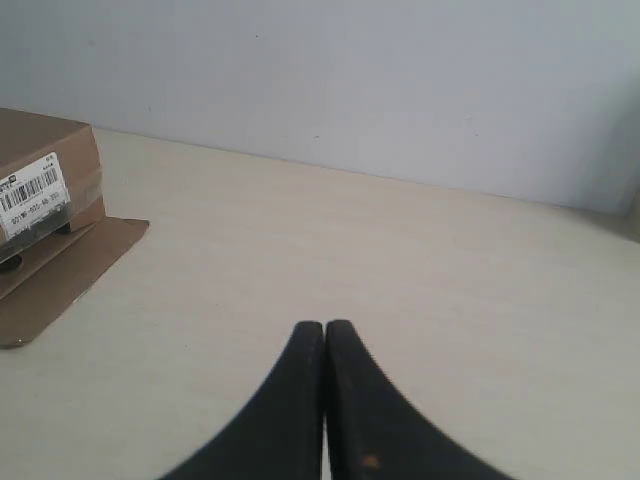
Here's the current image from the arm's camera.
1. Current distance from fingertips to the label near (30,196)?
approximately 13.8 inches
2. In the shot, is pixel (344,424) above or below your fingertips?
below
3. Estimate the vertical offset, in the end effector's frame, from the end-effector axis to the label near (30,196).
down 1.7 inches
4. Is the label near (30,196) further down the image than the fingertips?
no
